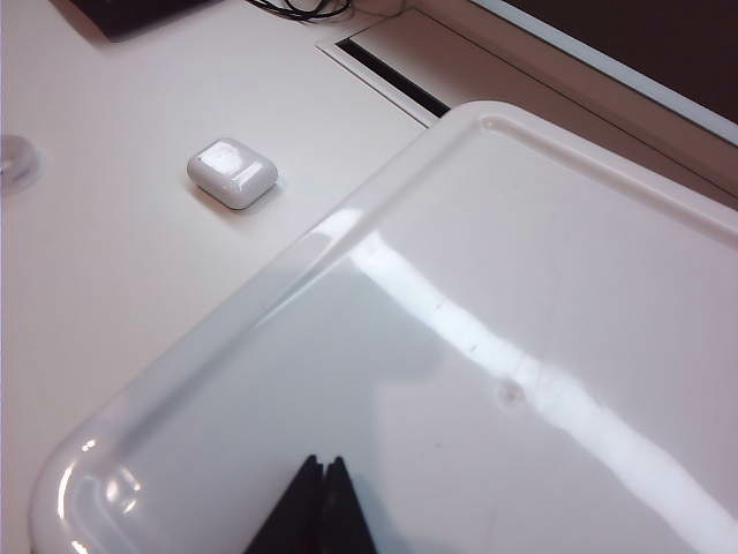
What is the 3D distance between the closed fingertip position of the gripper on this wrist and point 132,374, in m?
0.23

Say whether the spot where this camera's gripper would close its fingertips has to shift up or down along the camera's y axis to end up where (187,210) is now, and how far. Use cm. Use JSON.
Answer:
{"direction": "up", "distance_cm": 8.1}

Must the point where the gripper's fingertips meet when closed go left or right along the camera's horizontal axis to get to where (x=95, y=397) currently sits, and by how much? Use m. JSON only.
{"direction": "left", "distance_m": 0.142}

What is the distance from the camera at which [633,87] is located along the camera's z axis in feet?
1.35

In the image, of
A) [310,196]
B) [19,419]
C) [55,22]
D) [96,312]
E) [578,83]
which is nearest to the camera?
[19,419]

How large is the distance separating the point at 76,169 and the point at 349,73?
0.22 meters

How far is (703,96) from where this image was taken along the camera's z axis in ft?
1.22

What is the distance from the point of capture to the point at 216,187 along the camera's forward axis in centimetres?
34.9

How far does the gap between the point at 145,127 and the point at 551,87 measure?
32.0 cm

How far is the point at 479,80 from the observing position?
16.93 inches

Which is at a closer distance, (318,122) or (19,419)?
(19,419)

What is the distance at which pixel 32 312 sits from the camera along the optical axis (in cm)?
31.4

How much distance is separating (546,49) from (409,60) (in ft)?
0.38

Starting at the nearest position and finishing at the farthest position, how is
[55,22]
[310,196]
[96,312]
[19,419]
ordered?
[19,419], [96,312], [310,196], [55,22]

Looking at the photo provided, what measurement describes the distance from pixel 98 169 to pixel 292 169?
0.459 ft

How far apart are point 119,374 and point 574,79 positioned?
15.53 inches

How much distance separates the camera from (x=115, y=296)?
12.58 inches

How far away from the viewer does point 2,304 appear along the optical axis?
1.042ft

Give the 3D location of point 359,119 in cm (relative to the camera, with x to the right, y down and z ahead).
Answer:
(-1.3, -12.1, 40.6)

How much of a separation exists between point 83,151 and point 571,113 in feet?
1.21

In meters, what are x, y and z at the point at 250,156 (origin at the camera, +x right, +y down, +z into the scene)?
(-0.085, -0.081, 0.358)

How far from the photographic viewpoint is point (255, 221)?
351 mm

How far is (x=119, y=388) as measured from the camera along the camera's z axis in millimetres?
286

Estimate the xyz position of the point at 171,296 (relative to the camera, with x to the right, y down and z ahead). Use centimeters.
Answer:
(-12.4, 1.3, 31.9)

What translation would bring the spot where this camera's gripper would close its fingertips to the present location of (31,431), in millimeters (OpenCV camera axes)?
(-170, 44, 178)

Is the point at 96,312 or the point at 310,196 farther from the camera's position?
the point at 310,196

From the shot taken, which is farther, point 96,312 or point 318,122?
point 318,122
